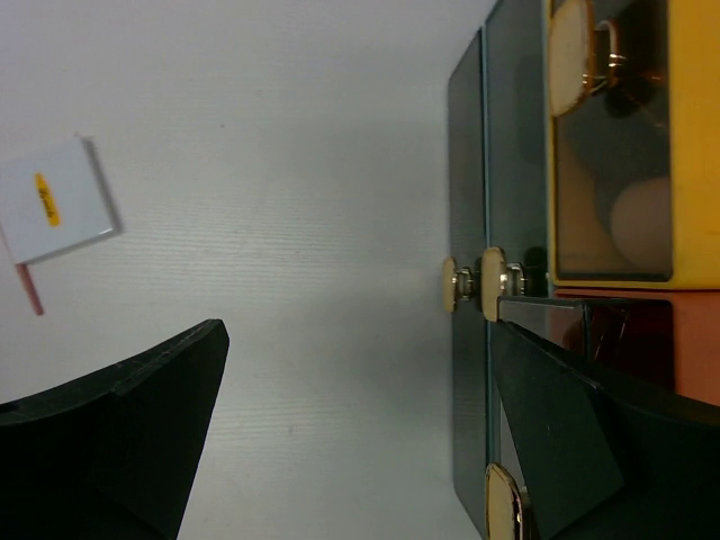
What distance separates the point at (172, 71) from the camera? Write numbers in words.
three hundred forty millimetres
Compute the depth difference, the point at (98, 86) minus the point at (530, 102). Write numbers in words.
one hundred twenty-three millimetres
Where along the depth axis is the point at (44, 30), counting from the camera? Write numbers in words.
three hundred thirty-four millimetres
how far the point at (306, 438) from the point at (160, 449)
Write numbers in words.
two hundred fifty-eight millimetres
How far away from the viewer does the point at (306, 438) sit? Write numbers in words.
three hundred forty-two millimetres
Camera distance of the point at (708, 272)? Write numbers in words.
one hundred twenty-three millimetres
